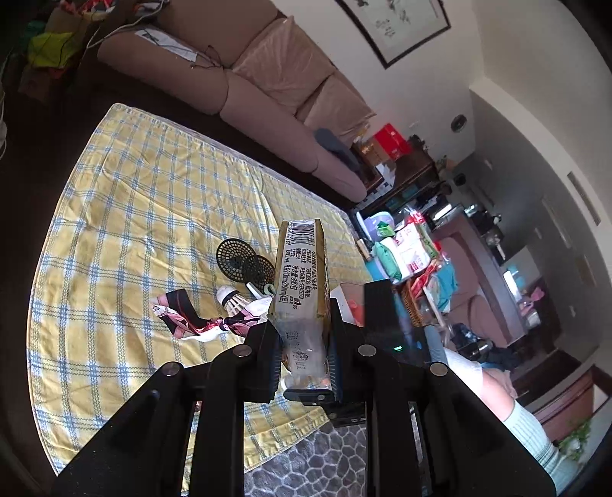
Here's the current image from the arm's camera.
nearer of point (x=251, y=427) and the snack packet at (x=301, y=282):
The snack packet at (x=301, y=282)
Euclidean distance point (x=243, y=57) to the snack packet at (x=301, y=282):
147 cm
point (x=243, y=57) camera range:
100 cm
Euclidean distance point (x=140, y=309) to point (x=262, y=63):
140 cm
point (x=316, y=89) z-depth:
140 cm
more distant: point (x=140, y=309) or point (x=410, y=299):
Point (x=410, y=299)
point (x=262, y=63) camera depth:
104 cm
